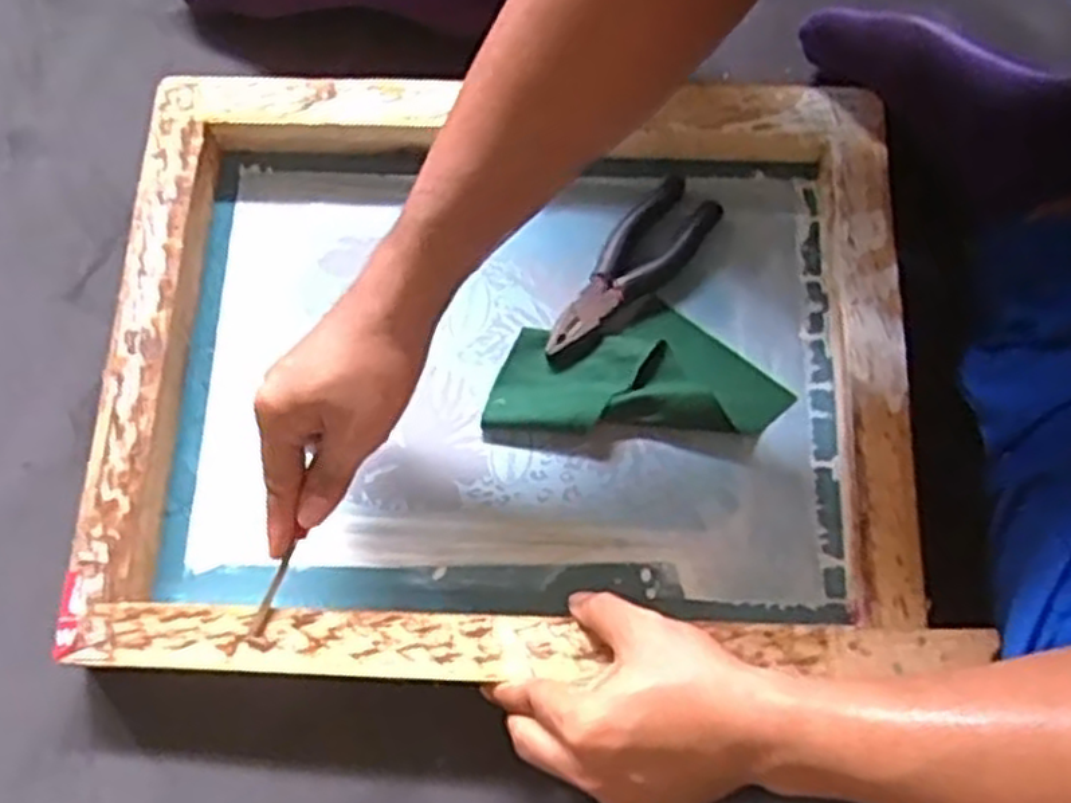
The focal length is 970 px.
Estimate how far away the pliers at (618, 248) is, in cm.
62.7
